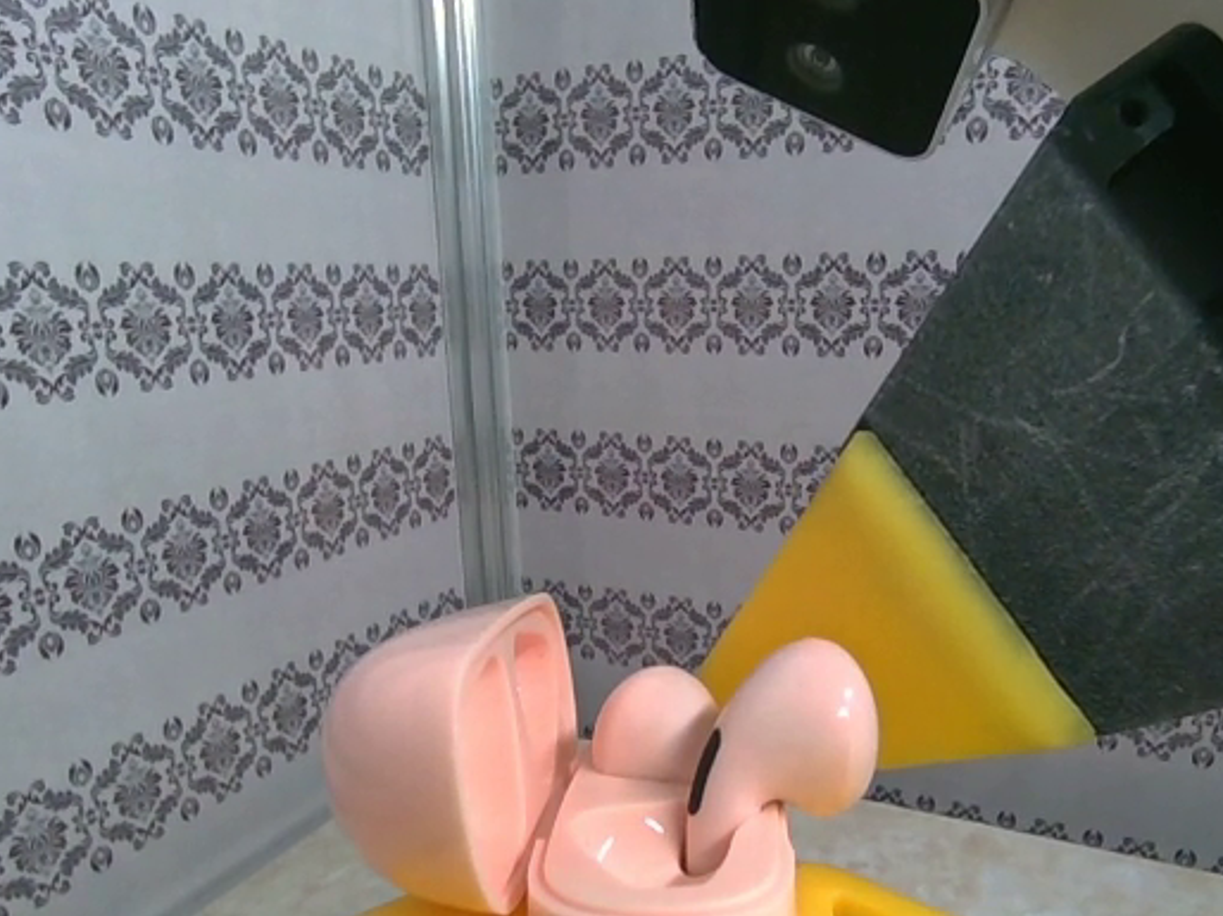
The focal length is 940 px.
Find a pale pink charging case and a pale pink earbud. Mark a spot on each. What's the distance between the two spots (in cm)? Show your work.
Pale pink charging case: at (469, 795), depth ≈ 6.7 cm
Pale pink earbud: at (798, 736), depth ≈ 7.7 cm
Offset across the image ≈ 2.5 cm
Depth offset = 7.7 − 6.7 = 1.0 cm
Total distance = √(offset across the image² + depth offset²) = √(2.5² + 1.0²) = 2.7 cm
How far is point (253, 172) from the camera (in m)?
0.579
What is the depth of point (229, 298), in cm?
57.5
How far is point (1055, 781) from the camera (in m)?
0.676
